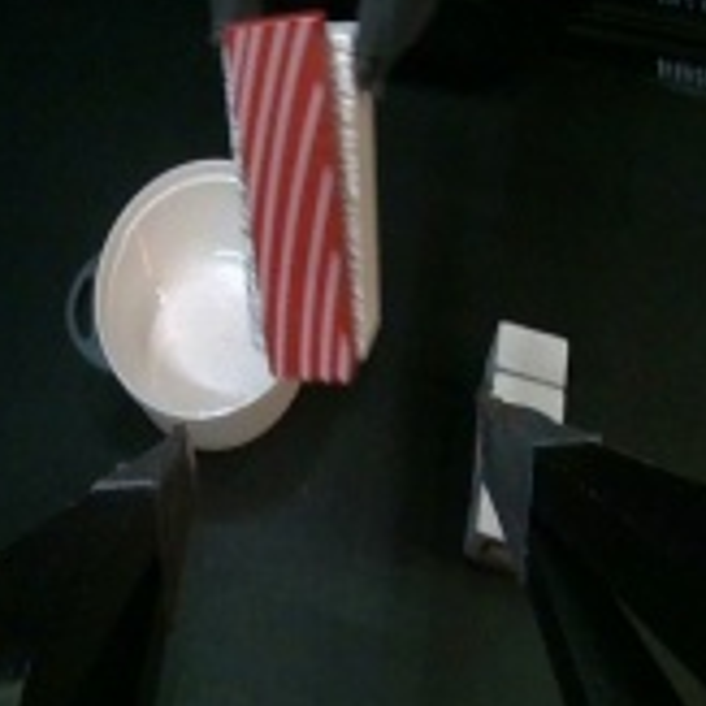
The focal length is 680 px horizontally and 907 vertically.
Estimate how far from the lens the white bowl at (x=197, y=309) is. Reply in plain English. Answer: From the viewpoint of this photo, the white bowl at (x=197, y=309) is 48.6 cm away.
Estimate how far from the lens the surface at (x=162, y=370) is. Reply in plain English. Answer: From the viewpoint of this photo, the surface at (x=162, y=370) is 46.8 cm away.
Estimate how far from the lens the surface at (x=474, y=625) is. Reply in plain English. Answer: From the viewpoint of this photo, the surface at (x=474, y=625) is 43.4 cm away.
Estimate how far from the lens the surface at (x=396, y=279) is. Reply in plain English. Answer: From the viewpoint of this photo, the surface at (x=396, y=279) is 51.1 cm away.
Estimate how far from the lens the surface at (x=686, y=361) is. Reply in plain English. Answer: From the viewpoint of this photo, the surface at (x=686, y=361) is 49.6 cm away.
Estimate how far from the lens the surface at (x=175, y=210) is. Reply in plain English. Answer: From the viewpoint of this photo, the surface at (x=175, y=210) is 47.3 cm away.
